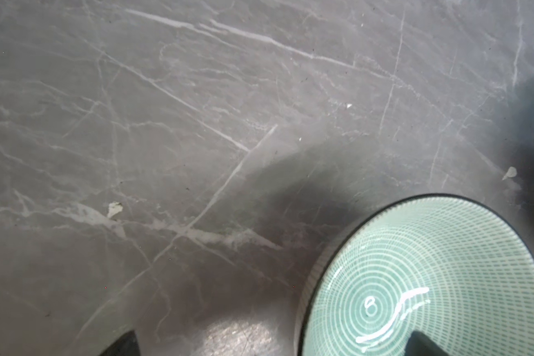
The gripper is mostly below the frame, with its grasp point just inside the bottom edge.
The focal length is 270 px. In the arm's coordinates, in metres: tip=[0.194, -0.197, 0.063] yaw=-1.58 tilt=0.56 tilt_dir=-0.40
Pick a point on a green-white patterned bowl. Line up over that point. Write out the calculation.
Green-white patterned bowl: at (432, 268)
Where the gripper would land: (247, 297)
Error right in the image ≈ 0.096 m
Error up in the image ≈ 0.015 m
Image right, in the arm's axes = (cos(yaw), sin(yaw)) = (cos(-1.58), sin(-1.58)) = (-0.009, -1.000)
Image up, in the arm's axes = (-sin(yaw), cos(yaw)) = (1.000, -0.009)
Move = error right · image right + error up · image up = 0.096 · (-0.009, -1.000) + 0.015 · (1.000, -0.009) = (0.014, -0.096) m
Target = tip + move = (0.194, -0.197) + (0.014, -0.096) = (0.208, -0.293) m
Distance to move = √(0.014² + (-0.096)²) = 0.097 m
Lined up to begin with (within 0.02 m)? 0.097 ≥ 0.02, so no
